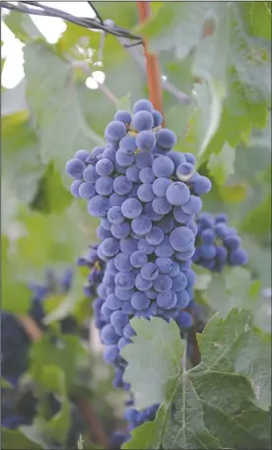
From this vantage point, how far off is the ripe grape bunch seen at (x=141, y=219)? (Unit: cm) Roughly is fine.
55 cm
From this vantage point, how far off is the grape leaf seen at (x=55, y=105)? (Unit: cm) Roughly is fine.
70 cm
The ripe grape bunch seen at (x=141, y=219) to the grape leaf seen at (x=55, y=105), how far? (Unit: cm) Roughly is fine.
18 cm
